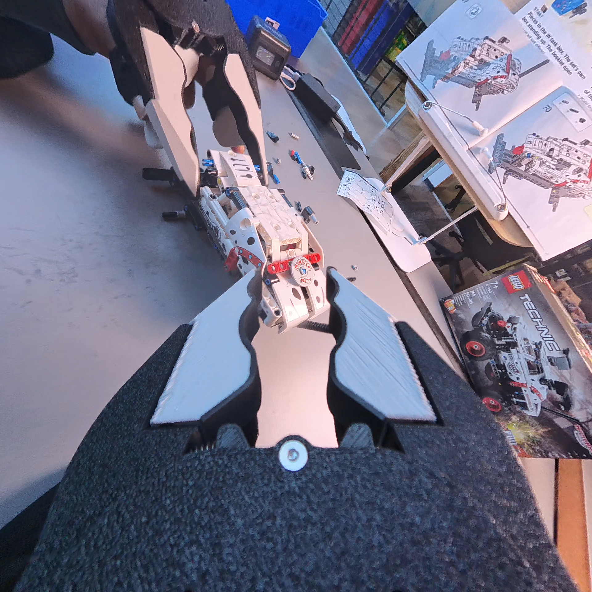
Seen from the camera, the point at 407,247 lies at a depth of 51 centimeters.
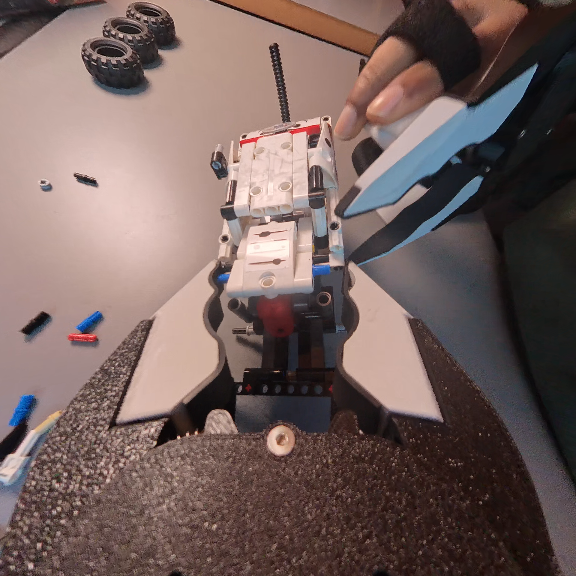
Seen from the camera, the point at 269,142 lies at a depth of 14 centimeters.
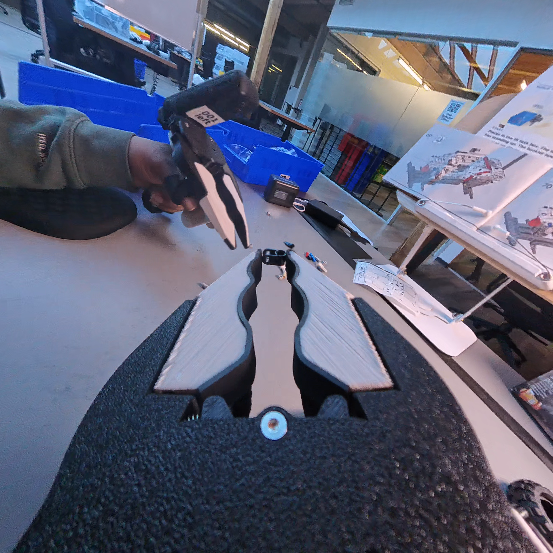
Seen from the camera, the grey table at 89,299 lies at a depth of 22 centimeters.
